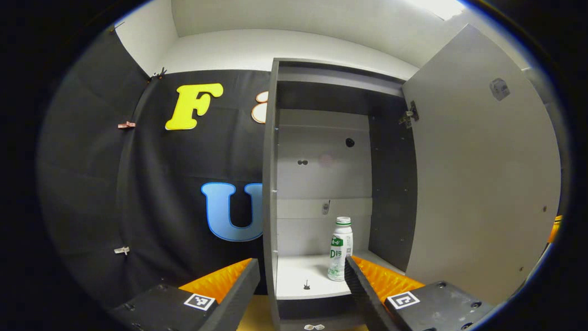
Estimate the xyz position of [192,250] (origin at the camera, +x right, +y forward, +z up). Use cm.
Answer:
(-46.1, 62.0, -42.2)

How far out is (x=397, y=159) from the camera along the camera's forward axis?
0.46m

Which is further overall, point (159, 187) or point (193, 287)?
point (159, 187)

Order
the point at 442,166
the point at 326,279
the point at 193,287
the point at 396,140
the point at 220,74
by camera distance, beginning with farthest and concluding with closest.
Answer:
the point at 220,74, the point at 396,140, the point at 326,279, the point at 442,166, the point at 193,287

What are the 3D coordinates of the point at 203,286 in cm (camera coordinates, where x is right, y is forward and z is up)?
(-6.2, 8.0, -9.0)

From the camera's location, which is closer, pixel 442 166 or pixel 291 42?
pixel 442 166

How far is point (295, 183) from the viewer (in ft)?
1.93

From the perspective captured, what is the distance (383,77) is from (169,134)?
0.89 metres

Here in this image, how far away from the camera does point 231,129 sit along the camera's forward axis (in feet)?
2.48

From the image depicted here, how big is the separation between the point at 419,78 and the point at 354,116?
346mm

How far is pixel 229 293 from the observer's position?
3.08 inches

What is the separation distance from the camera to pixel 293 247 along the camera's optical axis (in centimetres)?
55.0

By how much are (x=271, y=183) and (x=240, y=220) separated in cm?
47.3

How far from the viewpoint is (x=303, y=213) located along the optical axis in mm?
565

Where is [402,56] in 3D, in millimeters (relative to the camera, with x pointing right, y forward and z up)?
(1032, 1172, 1233)

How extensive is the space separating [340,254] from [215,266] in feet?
1.98

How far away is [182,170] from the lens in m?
0.67

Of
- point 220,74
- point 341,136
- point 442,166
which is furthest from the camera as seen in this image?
point 220,74

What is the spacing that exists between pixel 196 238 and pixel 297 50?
4.514 feet

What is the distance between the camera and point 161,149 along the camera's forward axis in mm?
664

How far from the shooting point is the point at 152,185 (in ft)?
2.05

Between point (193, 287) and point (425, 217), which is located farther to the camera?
point (425, 217)

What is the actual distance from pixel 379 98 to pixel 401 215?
15.11 inches
